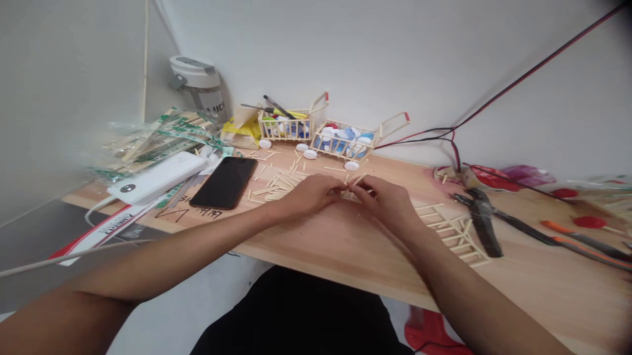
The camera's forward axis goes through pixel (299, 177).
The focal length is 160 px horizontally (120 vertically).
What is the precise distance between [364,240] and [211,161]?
35.7 centimetres

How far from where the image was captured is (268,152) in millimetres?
397

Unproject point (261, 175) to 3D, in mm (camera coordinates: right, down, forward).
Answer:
(-84, -7, 344)

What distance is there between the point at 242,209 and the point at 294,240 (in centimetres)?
11.7

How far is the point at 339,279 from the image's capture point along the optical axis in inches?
8.60

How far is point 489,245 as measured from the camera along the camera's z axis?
10.76 inches

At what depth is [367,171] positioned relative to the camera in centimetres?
39.1

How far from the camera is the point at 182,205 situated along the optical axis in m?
0.275

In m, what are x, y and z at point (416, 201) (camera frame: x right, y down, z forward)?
(0.250, 0.069, 0.336)

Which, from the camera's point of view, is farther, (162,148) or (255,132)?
(255,132)

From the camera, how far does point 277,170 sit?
13.99 inches

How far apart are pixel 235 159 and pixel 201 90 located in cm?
24.5

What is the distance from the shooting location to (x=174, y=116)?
328mm

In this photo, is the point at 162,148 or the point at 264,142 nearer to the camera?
the point at 162,148

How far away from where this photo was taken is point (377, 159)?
430 millimetres

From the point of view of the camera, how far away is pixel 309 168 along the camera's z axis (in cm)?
37.1

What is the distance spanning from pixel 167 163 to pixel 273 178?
0.663 feet

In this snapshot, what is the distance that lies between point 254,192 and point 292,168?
0.372 feet

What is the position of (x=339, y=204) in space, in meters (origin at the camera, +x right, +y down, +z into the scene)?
(0.080, 0.071, 0.314)

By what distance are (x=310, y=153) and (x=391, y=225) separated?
0.814ft
